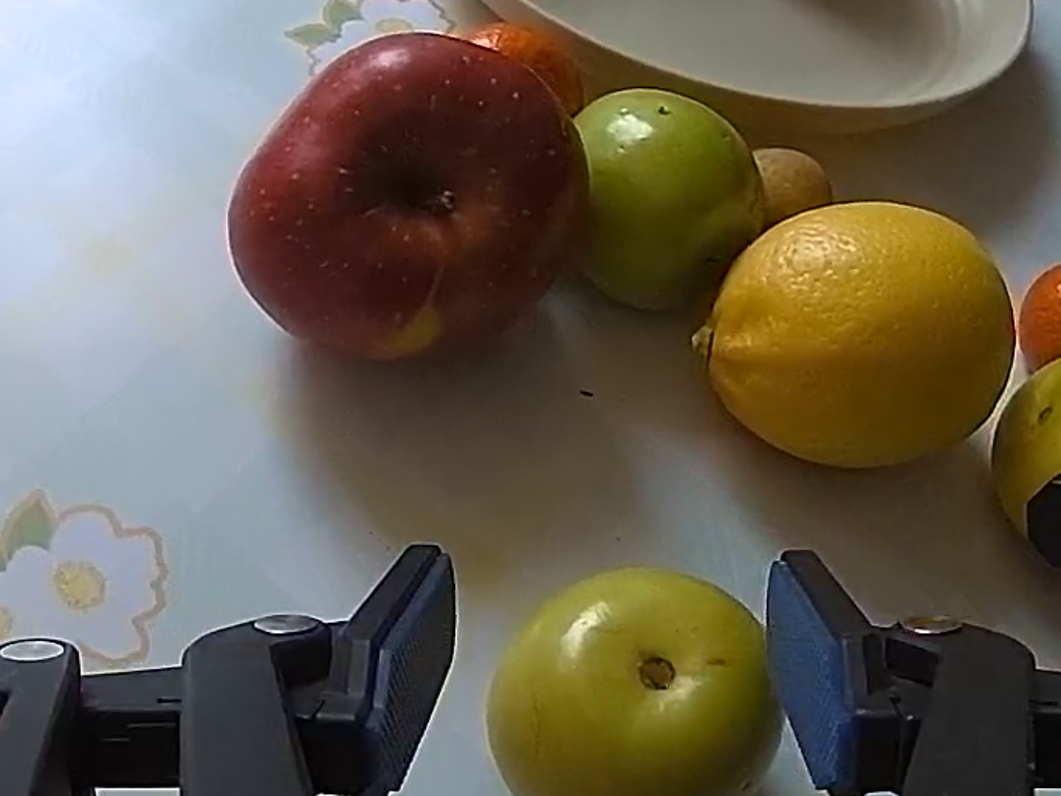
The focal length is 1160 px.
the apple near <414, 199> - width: 6.5 cm
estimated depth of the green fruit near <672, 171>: 23.7 cm
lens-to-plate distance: 34.8 cm
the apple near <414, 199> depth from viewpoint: 20.4 cm
